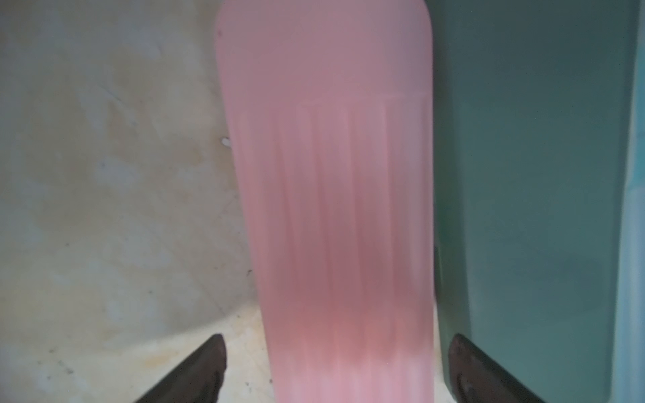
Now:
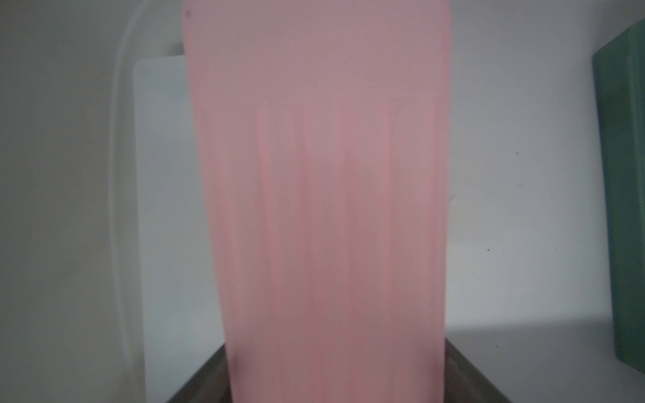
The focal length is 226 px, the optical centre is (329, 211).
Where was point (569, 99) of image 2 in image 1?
out of view
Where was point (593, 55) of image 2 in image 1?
out of view
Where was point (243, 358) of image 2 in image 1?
moved
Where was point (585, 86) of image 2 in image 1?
out of view
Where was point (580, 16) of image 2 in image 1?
out of view
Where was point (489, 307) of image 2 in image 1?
out of view
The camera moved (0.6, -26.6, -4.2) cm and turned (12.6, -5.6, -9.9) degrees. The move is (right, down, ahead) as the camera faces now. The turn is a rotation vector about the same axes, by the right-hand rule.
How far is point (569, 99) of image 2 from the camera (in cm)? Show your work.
Same point in image 1: out of view, so can't triangulate
Depth by eye ≈ 13.4 cm
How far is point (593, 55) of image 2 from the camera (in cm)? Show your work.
Same point in image 1: out of view, so can't triangulate
Depth by eye ≈ 13.2 cm
